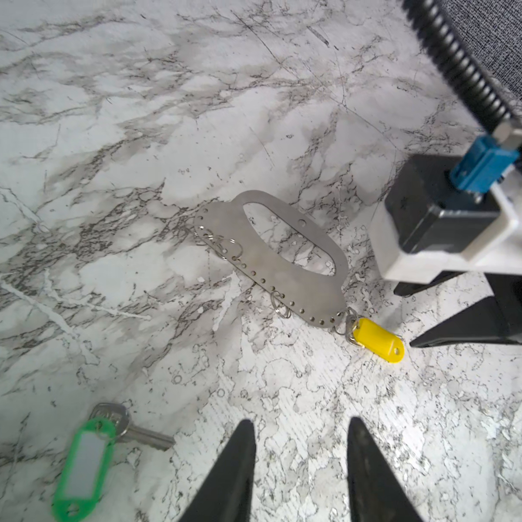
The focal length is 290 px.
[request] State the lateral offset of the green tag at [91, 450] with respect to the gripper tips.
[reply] Should be 12.2 centimetres to the left.
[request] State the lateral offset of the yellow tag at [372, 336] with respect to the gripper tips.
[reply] Should be 6.2 centimetres to the right.
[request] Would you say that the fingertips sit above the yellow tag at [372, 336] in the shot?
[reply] No.
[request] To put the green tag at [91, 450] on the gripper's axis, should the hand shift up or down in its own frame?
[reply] Go down.
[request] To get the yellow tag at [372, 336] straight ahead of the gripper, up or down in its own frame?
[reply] It's down in the gripper's frame.
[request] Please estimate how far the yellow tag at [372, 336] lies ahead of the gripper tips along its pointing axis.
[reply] About 12.7 centimetres.
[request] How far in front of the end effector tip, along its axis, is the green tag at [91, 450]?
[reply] Roughly 4.9 centimetres.
